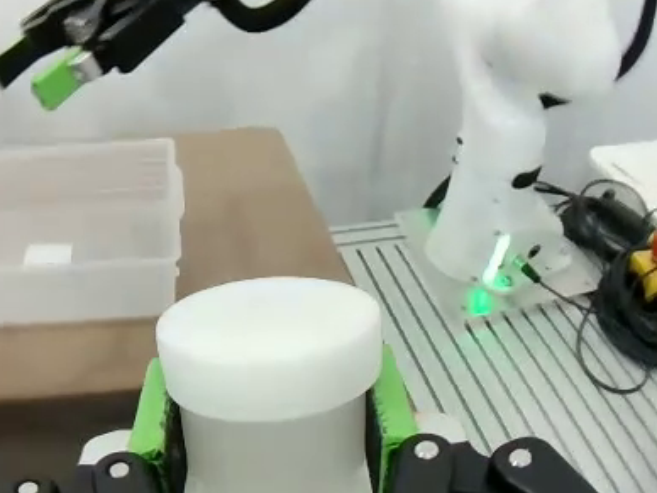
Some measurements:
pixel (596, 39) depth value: 63.3 cm
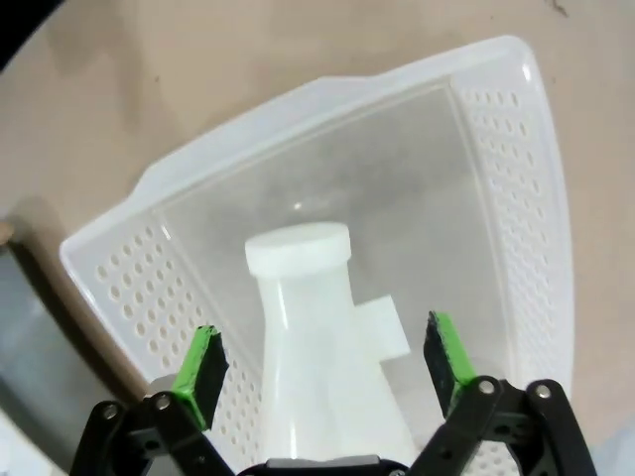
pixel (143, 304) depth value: 18.0 cm
